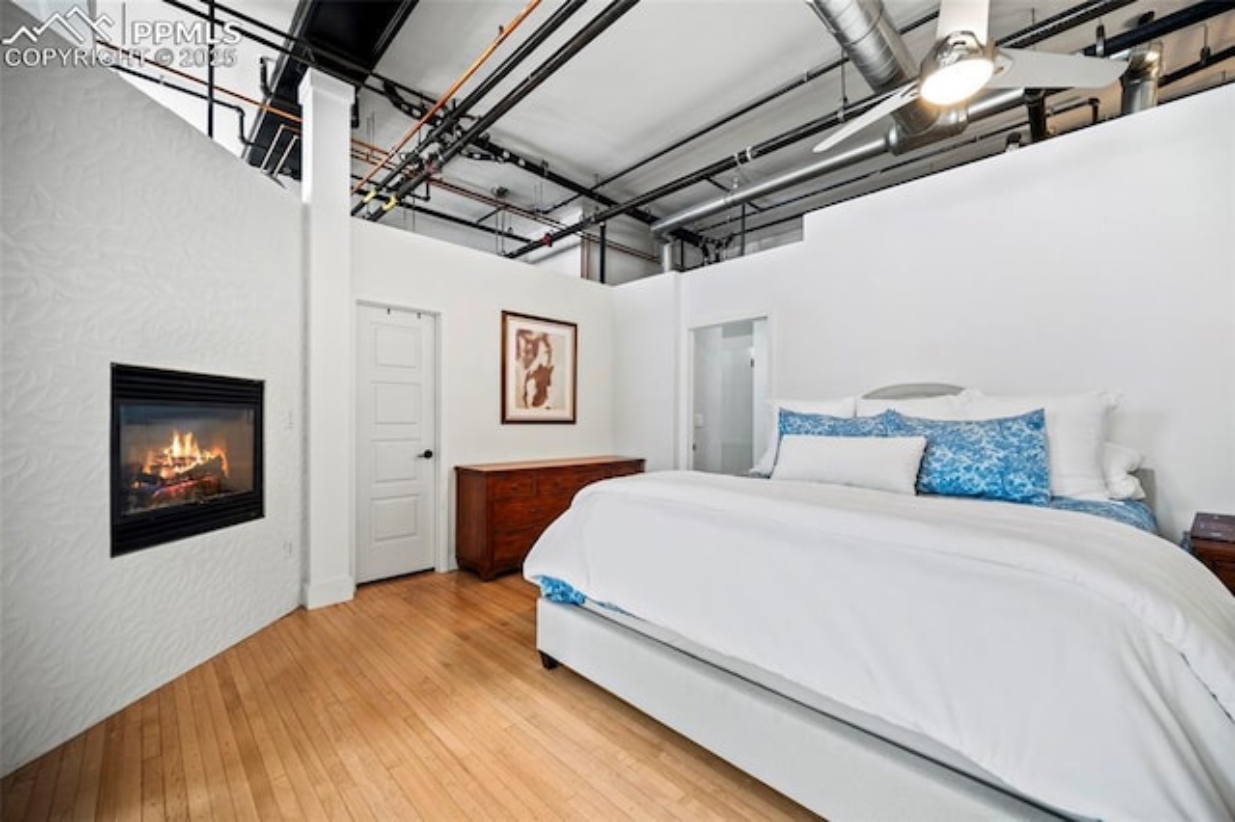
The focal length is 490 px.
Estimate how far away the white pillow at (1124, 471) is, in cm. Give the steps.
Edge pixels: (1119, 444), (1126, 500)
Physical span: about 26.6 cm
Apparent span = sqrt((1126 - 1119)^2 + (500 - 444)^2) = 56 px
Depth = focal length * physical span / apparent span = 490 * 26.6 / 56 = 232.8 cm
